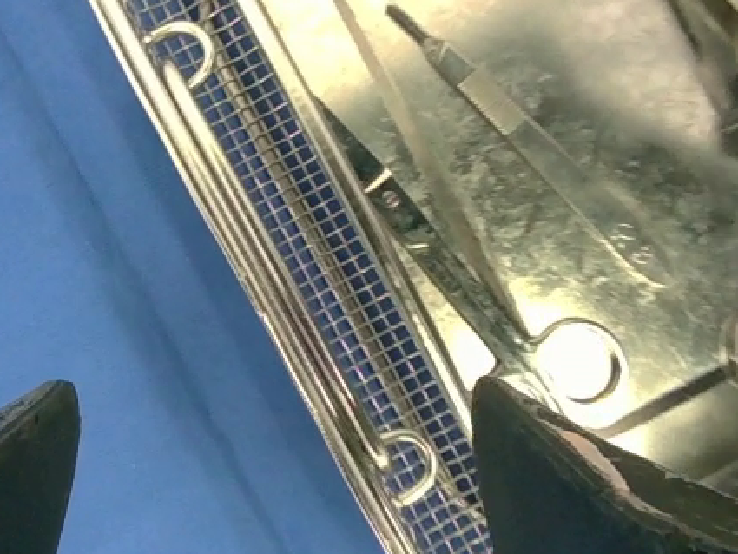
Query: From where this photo was taken, how far away is the spot at [507, 435]?
Result: I'd say 0.124 m.
Query: How far does the spot at [504, 132] lie from the point of view of this shot?
Result: I'd estimate 0.242 m.
Query: For this image, determine the depth of the spot at [593, 23].
Result: Roughly 0.247 m.
Query: From this vantage point, how far off is the spot at [483, 186]?
Result: The spot at [483, 186] sits about 0.240 m away.
Query: How far away does the spot at [523, 169] sit from the point where this was shot?
Result: Looks like 0.242 m.
Query: Could you estimate how far the spot at [51, 85] is from the camera?
Result: Somewhere near 0.235 m.
